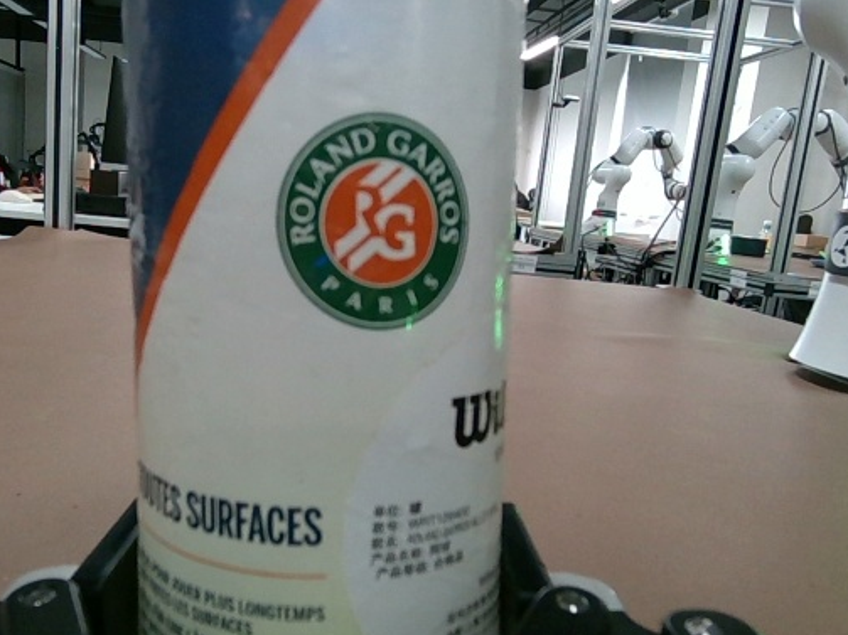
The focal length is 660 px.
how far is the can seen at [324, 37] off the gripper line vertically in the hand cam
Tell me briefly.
Estimate: 105 millimeters up.

